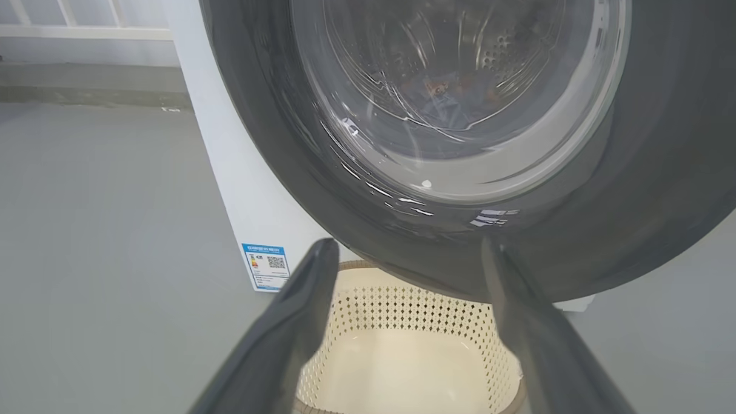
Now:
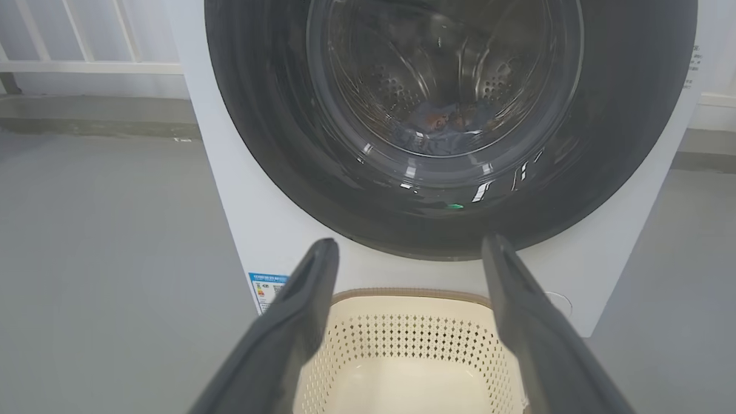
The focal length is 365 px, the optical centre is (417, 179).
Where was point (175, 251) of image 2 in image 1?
[167, 222]
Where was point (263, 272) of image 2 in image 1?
[257, 243]
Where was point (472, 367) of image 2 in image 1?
[468, 339]
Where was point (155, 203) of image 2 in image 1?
[145, 174]
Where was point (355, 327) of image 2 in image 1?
[351, 299]
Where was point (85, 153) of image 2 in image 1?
[71, 122]
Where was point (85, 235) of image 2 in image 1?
[73, 205]
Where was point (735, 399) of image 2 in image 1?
[725, 372]
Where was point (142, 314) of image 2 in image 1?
[134, 285]
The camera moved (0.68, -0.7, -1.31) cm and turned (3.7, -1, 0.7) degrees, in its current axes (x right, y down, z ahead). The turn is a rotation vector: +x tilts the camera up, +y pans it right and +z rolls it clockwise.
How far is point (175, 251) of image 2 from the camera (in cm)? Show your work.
Same point in image 1: (167, 222)
Lens distortion: small
Without the rotation = (167, 222) rotated by (-3.7, 1, -0.7) degrees = (175, 248)
Shift in y = 248 - 251 = -3 px, too small to triangulate
Depth ≈ 75.5 cm
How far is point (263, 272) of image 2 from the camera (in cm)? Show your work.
Same point in image 1: (257, 243)
Lens distortion: small
Without the rotation = (257, 243) rotated by (-3.7, 1, -0.7) degrees = (263, 269)
Shift in y = 269 - 272 = -3 px, too small to triangulate
Depth ≈ 55.2 cm
